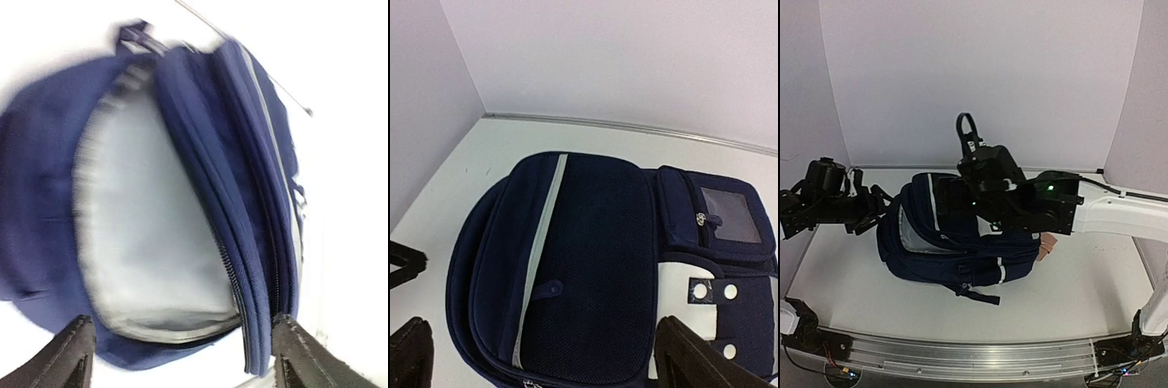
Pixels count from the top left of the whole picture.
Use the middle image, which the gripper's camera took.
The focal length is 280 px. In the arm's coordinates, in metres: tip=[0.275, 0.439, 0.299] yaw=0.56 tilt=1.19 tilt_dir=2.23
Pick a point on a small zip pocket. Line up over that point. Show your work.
Small zip pocket: pixel (716, 218)
Where the gripper would land: (589, 364)
Error right in the image ≈ 0.150 m
Error up in the image ≈ 0.132 m
Image right, in the arm's axes = (cos(yaw), sin(yaw)) = (cos(0.56), sin(0.56)) = (0.847, 0.531)
Image up, in the arm's axes = (-sin(yaw), cos(yaw)) = (-0.531, 0.847)
Move = error right × image right + error up × image up = 0.150 × (0.847, 0.531) + 0.132 × (-0.531, 0.847) = (0.057, 0.191) m
Goal = tip + move = (0.275, 0.439) + (0.057, 0.191) = (0.332, 0.630) m
Distance to move = √(0.057² + 0.191²) = 0.199 m
Lined up to begin with (within 0.02 m)? 0.199 ≥ 0.02, so no
